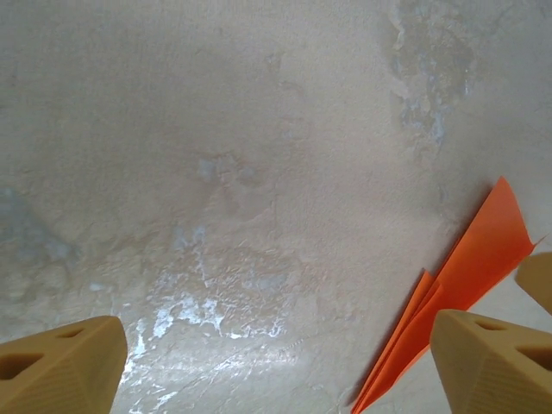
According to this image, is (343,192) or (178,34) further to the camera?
(343,192)

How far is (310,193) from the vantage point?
0.173m

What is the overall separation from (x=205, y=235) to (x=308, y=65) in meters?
0.098

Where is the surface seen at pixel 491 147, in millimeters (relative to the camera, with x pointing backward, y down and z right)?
(-251, -44, 165)

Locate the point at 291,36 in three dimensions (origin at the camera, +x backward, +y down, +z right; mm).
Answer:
(-164, -82, 10)

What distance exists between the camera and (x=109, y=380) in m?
0.087

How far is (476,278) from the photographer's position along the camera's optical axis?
243 mm

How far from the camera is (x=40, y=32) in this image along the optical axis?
0.116 m

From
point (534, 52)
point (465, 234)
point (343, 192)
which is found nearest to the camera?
point (343, 192)

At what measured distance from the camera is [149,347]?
0.452ft

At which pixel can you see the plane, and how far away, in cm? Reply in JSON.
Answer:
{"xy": [470, 276], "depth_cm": 24.0}

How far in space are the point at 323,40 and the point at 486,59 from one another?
149 millimetres

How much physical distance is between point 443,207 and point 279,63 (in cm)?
14.7

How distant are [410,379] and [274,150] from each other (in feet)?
0.572

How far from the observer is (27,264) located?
117mm

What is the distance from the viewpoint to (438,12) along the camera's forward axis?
0.216m

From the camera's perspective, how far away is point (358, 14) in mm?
183

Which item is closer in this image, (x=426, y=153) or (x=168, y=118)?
(x=168, y=118)
